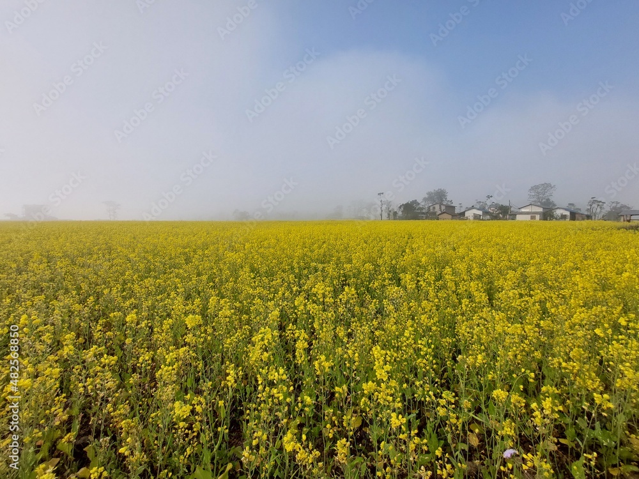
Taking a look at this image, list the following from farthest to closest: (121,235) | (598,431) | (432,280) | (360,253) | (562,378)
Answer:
(121,235) > (360,253) > (432,280) > (562,378) > (598,431)

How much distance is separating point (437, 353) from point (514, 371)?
804 mm

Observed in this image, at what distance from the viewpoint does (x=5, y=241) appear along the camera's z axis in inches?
477

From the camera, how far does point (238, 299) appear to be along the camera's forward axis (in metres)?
5.07

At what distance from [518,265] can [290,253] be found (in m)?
6.43

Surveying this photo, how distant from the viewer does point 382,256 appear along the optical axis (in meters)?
8.22

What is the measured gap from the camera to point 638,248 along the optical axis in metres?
8.35

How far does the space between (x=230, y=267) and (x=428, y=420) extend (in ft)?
19.7

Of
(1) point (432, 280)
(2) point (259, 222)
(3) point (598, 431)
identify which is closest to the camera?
(3) point (598, 431)

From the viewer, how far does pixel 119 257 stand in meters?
8.26

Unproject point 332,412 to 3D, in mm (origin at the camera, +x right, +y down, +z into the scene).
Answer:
(123, 1625, 2471)

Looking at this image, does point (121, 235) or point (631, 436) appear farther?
point (121, 235)

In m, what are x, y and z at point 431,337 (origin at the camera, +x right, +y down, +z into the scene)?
(1.48, 1.30, 3.49)

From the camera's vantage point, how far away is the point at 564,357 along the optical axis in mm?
2693

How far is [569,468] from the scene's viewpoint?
201 centimetres

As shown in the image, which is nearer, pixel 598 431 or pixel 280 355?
pixel 598 431

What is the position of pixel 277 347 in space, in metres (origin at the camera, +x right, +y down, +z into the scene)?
(-0.57, 1.45, 3.53)

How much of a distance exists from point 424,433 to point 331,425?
2.77 feet

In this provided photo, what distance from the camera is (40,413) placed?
211cm

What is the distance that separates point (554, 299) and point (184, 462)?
17.2 feet

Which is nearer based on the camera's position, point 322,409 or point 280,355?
point 322,409

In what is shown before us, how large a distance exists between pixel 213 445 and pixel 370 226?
1934 cm

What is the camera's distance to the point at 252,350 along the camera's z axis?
2875 mm
